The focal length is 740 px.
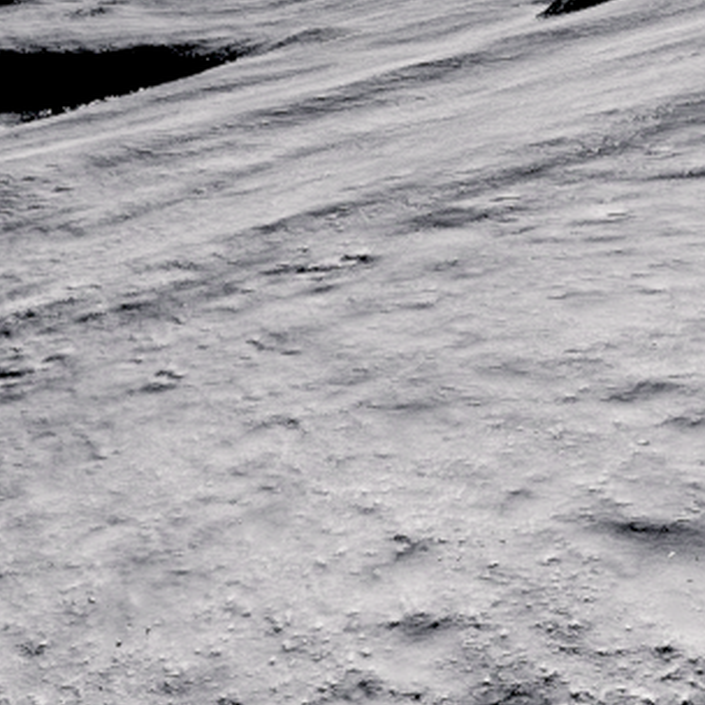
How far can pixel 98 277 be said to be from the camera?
2431 centimetres

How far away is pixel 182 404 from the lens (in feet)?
45.3

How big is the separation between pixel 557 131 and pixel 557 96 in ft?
26.2

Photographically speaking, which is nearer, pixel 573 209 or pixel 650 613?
pixel 650 613

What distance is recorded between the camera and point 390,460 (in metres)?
10.5

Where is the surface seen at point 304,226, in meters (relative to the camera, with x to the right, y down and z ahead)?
(-1.50, -4.05, 22.79)

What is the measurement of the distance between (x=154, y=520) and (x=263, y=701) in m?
3.77

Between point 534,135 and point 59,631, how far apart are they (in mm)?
21700

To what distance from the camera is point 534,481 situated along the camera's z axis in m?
9.31

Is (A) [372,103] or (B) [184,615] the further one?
(A) [372,103]

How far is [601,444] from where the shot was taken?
9.58m

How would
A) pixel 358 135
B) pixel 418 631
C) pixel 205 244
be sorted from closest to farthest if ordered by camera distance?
pixel 418 631 < pixel 205 244 < pixel 358 135

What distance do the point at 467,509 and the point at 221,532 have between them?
316 cm

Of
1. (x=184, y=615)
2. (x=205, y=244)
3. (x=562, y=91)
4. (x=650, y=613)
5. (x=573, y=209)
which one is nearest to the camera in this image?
(x=650, y=613)

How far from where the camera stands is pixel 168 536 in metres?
10.3

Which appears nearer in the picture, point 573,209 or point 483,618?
point 483,618

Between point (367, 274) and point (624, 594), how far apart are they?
10.7 metres

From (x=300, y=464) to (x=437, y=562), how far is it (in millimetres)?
2977

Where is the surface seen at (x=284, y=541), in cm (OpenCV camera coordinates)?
(-84, 214, 956)

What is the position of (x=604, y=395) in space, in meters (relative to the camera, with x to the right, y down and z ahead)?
(3.39, 0.47, 10.46)

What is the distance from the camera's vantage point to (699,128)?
67.8 ft

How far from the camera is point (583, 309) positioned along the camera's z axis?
42.1ft

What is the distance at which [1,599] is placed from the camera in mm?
10197
